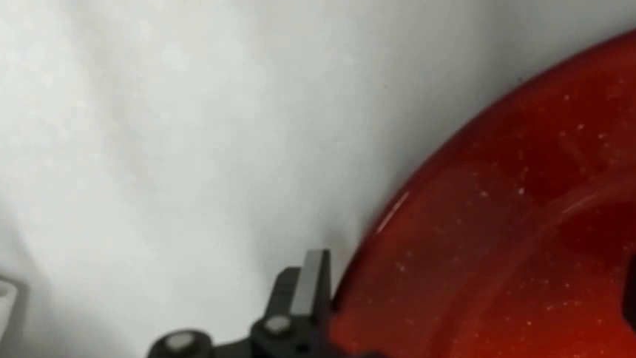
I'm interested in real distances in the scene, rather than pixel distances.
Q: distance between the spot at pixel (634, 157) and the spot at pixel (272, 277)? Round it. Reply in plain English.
Roughly 12 cm.
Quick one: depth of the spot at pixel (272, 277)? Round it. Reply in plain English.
Looks like 19 cm.
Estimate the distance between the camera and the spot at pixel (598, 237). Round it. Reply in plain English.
The depth is 15 cm.
